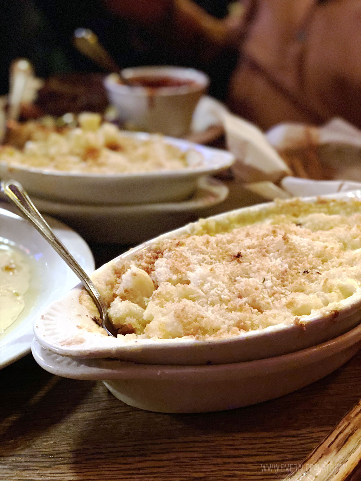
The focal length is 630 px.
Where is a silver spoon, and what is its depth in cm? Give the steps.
Location: (96, 51)
Edge pixels: (75, 31), (128, 84)
Apparent span = √((128 − 75)² + (84 − 31)²) = 75 px
Actual span ≈ 9.0 cm
Depth = focal length × actual span / apparent span = 630 × 9.0 / 75 = 75.6 cm
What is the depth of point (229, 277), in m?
0.435
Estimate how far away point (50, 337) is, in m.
0.393
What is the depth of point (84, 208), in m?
0.564
